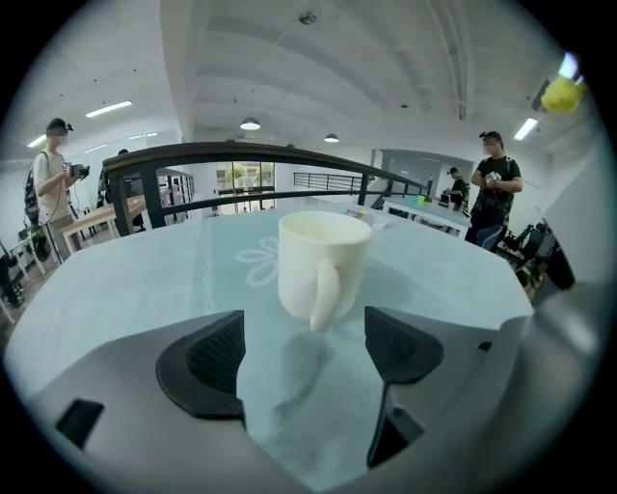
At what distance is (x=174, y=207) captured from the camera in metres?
0.441

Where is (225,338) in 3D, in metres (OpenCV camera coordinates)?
(-0.044, 0.052, 0.063)

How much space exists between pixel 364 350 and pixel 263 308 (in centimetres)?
11.4

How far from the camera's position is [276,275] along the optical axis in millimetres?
204

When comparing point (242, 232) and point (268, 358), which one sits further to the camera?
point (242, 232)

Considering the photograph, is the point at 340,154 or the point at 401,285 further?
the point at 340,154

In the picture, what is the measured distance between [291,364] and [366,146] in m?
6.399

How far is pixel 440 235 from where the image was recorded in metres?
0.412

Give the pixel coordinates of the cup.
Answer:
(323, 266)

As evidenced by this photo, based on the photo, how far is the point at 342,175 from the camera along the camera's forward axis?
5.944 meters

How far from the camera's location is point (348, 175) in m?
5.770

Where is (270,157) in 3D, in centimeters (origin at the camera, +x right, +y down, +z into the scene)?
(-16.5, -38.0, 59.5)

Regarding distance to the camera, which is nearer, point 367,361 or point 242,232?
point 367,361

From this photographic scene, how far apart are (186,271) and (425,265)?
0.432 m

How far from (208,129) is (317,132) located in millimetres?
4631

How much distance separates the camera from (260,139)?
545.9 cm

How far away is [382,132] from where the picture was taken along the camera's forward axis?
4122mm

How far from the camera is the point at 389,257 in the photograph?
0.268 metres
